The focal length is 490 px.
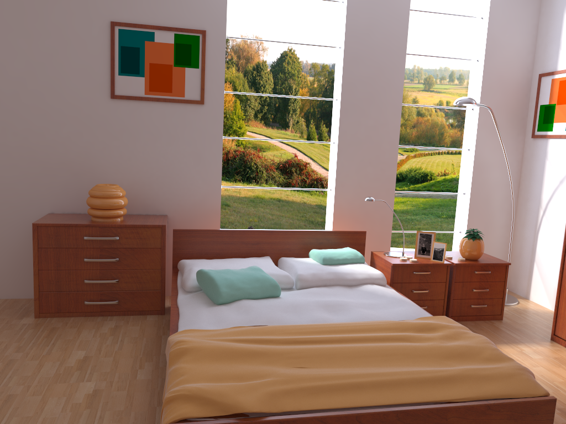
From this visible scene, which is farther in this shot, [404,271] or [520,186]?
[520,186]

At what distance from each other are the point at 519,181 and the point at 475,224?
54cm

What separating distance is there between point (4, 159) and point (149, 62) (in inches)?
47.0

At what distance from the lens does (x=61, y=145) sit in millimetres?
3403

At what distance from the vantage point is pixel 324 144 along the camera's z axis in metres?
5.90

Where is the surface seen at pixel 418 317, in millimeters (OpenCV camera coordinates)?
(715, 557, 2594)

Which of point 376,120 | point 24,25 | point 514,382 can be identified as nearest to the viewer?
point 514,382

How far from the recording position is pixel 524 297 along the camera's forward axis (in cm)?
412

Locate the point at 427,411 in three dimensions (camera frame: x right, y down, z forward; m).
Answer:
(0.51, 0.70, 1.72)

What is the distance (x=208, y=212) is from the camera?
3686 millimetres

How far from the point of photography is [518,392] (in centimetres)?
185

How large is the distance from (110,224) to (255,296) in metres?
1.12

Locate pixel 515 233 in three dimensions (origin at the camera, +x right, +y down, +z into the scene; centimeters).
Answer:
(202, 19, 425)

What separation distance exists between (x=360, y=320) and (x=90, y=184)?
216cm

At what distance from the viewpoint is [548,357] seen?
2932 millimetres

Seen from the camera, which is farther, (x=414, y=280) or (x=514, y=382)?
(x=414, y=280)

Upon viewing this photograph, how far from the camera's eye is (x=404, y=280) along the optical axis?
3337 millimetres

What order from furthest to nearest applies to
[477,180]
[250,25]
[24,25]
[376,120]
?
[250,25]
[477,180]
[376,120]
[24,25]

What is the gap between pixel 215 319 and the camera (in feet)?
7.97

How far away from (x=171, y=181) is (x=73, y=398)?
5.72 ft

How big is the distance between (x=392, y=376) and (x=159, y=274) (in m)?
1.89

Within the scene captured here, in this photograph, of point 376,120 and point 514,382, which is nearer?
point 514,382

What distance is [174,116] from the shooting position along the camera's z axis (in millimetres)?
3532
